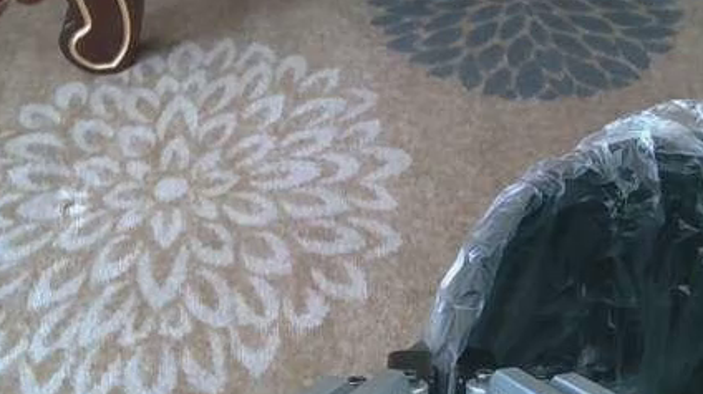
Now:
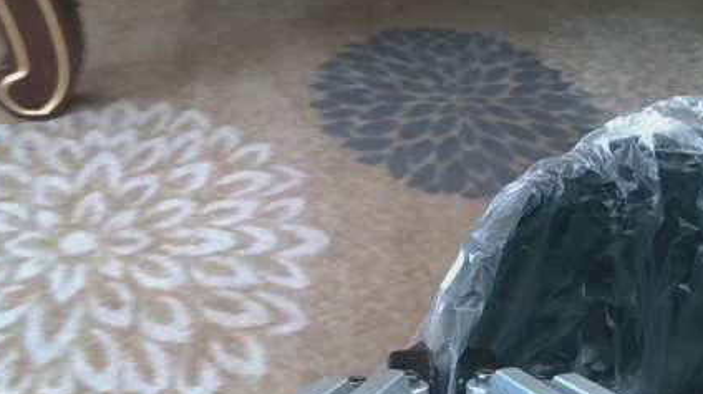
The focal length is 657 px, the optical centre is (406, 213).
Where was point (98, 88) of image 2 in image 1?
[160, 33]
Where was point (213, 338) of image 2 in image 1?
[313, 267]
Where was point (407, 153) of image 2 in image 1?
[477, 60]
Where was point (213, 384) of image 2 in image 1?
[321, 311]
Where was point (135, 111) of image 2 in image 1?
[200, 52]
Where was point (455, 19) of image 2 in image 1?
out of view
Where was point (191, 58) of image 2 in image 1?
out of view
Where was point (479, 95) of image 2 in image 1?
out of view
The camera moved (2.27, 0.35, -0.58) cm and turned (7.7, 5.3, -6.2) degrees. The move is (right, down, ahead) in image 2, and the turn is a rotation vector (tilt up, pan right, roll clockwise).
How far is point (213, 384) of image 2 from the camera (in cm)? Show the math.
In image 1: (321, 311)
Lens distortion: small
Corrected for the turn = (321, 311) rotated by (-7.7, -5.3, 6.2) degrees = (239, 392)
Parallax in x = 239 - 213 = 26 px
Pixels from centre = 239 - 406 = -167 px
Depth = (focal length * move right - pixels from centre * move ahead) / parallax = (657 * 2.27 - (-167) * (-0.58)) / 26 = (1491.39 - 96.86) / 26 = 1394.53 / 26 = 53.6 cm
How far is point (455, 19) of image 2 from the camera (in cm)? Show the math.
In image 1: out of view, so can't triangulate
Estimated depth ≈ 101.8 cm
